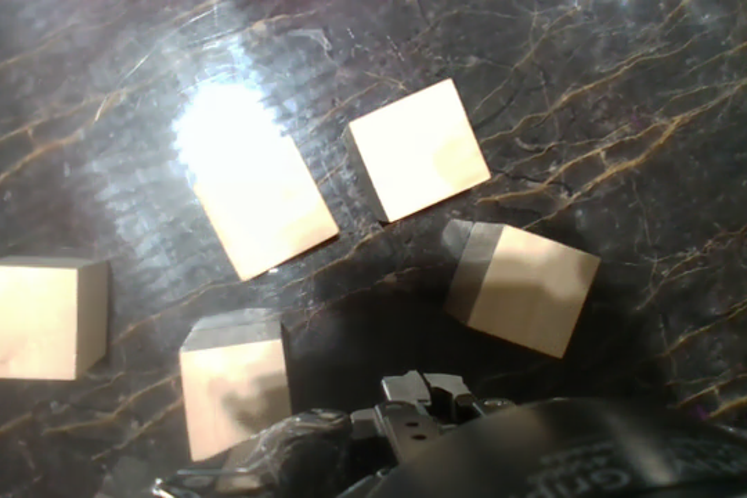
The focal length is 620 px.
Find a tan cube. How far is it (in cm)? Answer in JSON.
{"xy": [523, 277], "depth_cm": 28.7}
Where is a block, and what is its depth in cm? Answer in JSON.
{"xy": [35, 338], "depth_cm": 27.6}
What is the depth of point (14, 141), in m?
0.318
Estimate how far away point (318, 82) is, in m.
0.325
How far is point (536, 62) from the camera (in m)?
0.331
